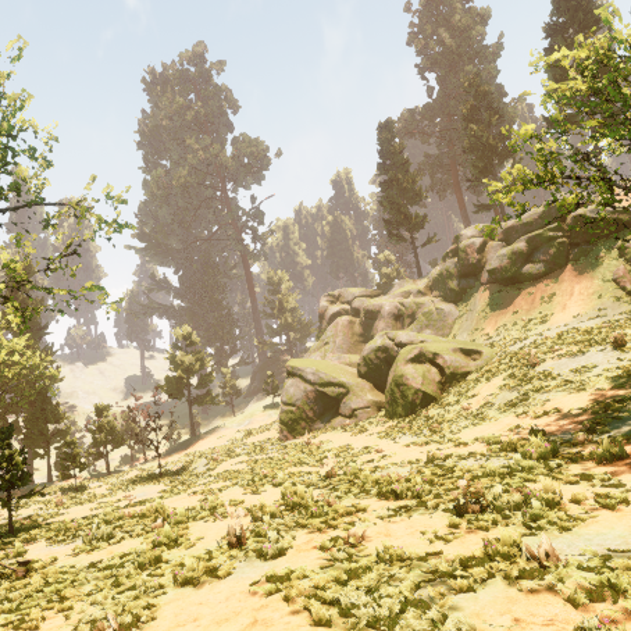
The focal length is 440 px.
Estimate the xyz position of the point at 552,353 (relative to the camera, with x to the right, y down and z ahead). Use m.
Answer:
(9.96, 1.76, 20.11)

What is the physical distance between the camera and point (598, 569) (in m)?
5.35

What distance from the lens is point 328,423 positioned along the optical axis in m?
26.9

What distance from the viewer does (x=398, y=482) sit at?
35.7 ft

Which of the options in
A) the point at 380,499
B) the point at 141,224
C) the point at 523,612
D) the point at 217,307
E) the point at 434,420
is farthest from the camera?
the point at 141,224

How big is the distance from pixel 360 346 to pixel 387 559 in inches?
1322

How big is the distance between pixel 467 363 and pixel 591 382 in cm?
870

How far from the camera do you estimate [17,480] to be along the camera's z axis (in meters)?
13.9

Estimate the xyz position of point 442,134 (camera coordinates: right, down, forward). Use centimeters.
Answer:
(1542, -2227, 6016)

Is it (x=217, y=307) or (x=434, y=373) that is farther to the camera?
(x=217, y=307)

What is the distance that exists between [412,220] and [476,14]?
33399mm

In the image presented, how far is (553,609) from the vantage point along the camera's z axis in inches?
184

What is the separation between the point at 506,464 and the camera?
419 inches

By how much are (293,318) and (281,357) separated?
26.8 feet

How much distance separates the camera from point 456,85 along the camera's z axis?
192 feet

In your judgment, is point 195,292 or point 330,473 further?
point 195,292

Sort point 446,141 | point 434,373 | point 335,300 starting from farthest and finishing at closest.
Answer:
point 446,141 → point 335,300 → point 434,373

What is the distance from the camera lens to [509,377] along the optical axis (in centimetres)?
1986

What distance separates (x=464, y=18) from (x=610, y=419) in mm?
59824

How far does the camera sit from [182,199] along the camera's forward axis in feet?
243

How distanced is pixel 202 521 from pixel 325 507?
135 inches

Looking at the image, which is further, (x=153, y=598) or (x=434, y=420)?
(x=434, y=420)

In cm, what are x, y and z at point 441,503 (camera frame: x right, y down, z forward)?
(243, 373, 873)
